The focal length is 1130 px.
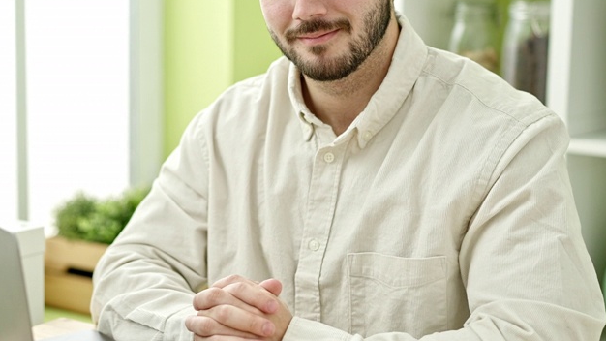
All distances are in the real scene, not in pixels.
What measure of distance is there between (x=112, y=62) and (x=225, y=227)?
133cm

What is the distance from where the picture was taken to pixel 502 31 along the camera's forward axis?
279cm

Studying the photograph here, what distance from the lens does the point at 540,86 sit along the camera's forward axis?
2.55 meters

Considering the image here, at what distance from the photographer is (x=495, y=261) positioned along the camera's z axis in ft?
4.23

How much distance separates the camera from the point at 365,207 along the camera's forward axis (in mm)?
1421

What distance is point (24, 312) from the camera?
3.14 feet

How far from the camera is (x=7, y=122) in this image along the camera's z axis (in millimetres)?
2518

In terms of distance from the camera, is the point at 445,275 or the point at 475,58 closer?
the point at 445,275

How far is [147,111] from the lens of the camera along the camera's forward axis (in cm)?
288

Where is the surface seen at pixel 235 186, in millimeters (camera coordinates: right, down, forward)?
(-93, 22, 1552)

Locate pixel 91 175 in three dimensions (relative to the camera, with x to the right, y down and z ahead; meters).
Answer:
(-0.52, 0.01, 2.76)

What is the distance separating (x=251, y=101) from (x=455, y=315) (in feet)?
1.37

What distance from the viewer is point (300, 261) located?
4.81 feet

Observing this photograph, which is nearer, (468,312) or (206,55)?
(468,312)

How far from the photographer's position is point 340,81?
1479mm

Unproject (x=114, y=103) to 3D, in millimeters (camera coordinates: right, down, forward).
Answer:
(-471, -168, 2806)

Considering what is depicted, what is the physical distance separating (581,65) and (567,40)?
3.2 inches

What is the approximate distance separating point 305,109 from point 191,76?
1.38 meters

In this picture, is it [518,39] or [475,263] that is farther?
[518,39]

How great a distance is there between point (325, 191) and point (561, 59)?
1090mm

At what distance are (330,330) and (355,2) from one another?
43 cm
